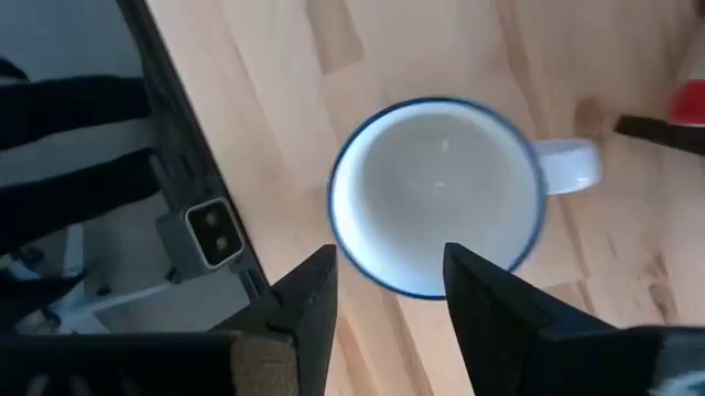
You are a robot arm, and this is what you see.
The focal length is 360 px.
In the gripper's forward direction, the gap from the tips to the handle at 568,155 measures 38 millimeters.
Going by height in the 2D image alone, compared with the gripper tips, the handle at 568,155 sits higher.
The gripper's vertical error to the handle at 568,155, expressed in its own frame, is 23 millimeters up.
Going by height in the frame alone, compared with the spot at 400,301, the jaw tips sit higher.
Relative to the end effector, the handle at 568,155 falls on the right.
